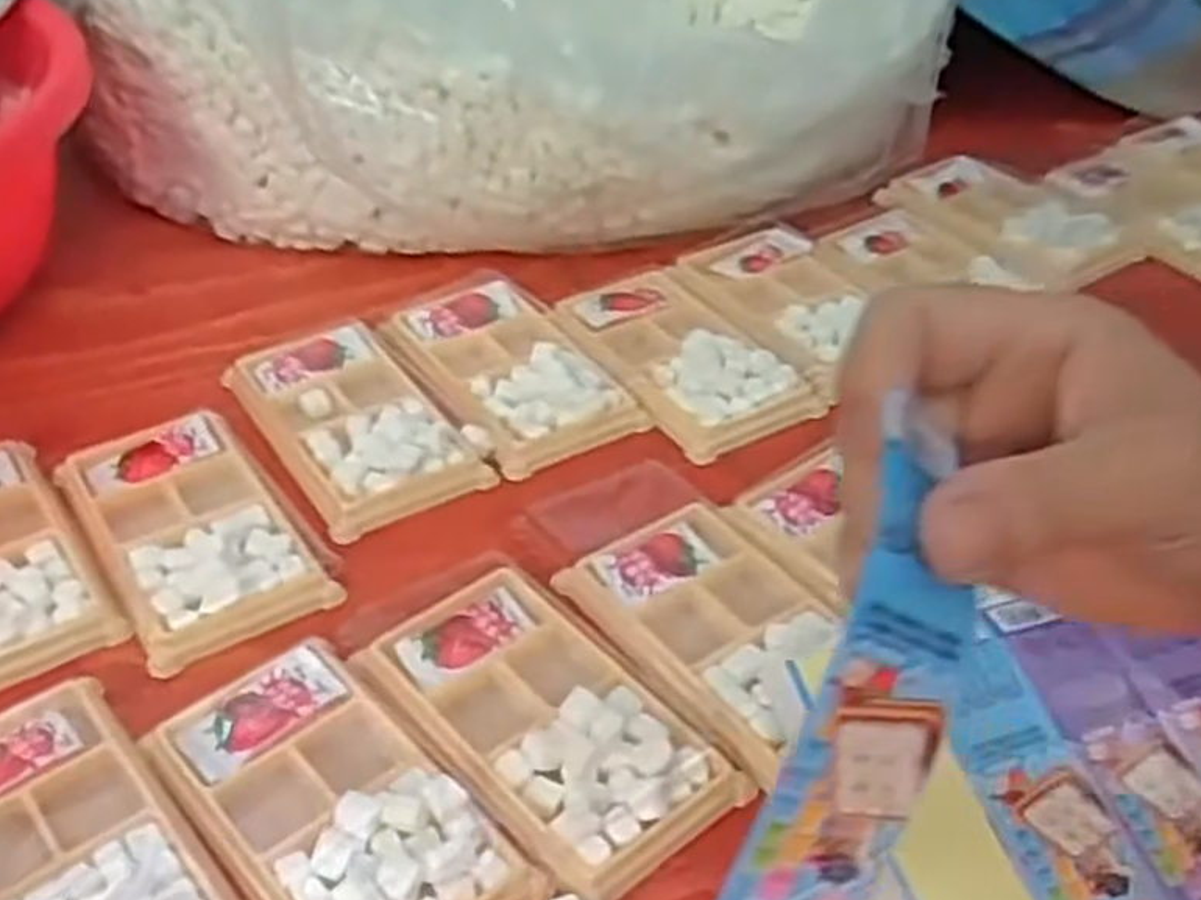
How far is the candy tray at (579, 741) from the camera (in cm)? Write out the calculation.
Edges: (433, 603), (669, 858)
True size ≈ 12.6 cm
Size in pixels = √((669 - 433)² + (858 - 603)²) = 347 px
Focal length ≈ 1180 px
Distance from the camera = focal length × true size / size in pixels = 1180 × 12.6 / 347 = 42.8 cm
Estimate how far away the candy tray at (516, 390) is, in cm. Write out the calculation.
Edges: (382, 324), (651, 428)
True size ≈ 14.4 cm
Size in pixels = √((651 - 382)² + (428 - 324)²) = 288 px
Distance from the camera = focal length × true size / size in pixels = 1180 × 14.4 / 288 = 59.0 cm
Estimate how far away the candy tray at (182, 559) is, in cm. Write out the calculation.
Edges: (149, 427), (253, 637)
True size ≈ 10.1 cm
Size in pixels = √((253 - 149)² + (637 - 427)²) = 234 px
Distance from the camera = focal length × true size / size in pixels = 1180 × 10.1 / 234 = 50.9 cm
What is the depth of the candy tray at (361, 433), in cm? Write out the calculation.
Edges: (224, 374), (499, 480)
True size ≈ 14.1 cm
Size in pixels = √((499 - 224)² + (480 - 374)²) = 295 px
Distance from the camera = focal length × true size / size in pixels = 1180 × 14.1 / 295 = 56.4 cm
